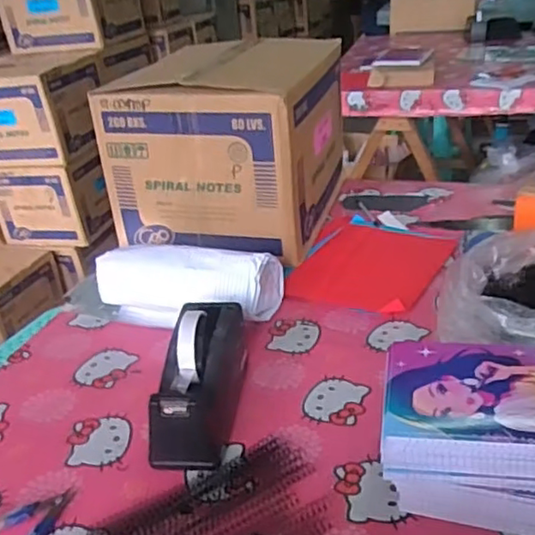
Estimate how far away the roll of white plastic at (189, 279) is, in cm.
92.5
